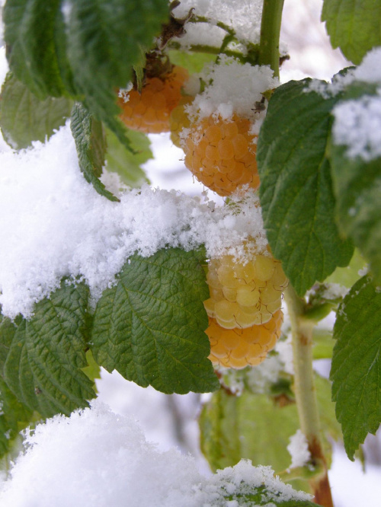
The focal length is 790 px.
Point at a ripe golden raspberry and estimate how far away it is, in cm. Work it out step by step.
Location: (244, 291)
Opposite edges: (205, 307), (283, 273)
Size in the image = √((283 - 205)² + (307 - 273)²) = 85 px
Physical size ≈ 2.2 cm
Distance = focal length · physical size / size in the image = 790 · 2.2 / 85 = 20.4 cm
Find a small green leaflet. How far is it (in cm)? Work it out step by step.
Location: (299, 186)
Opposite edges: (290, 82), (308, 288)
Size in the image = √((308 - 290)² + (288 - 82)²) = 207 px
Physical size ≈ 4.6 cm
Distance = focal length · physical size / size in the image = 790 · 4.6 / 207 = 17.6 cm
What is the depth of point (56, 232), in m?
0.218
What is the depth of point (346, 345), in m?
0.213
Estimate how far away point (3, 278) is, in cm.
21.5
